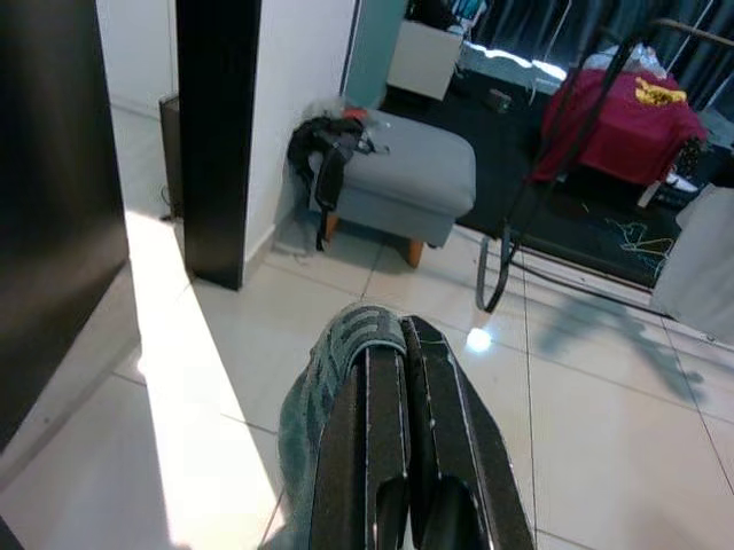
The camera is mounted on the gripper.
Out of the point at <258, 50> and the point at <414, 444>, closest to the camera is the point at <414, 444>.
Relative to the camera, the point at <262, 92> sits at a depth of 1.028 meters.
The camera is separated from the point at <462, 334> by 1.431 meters.
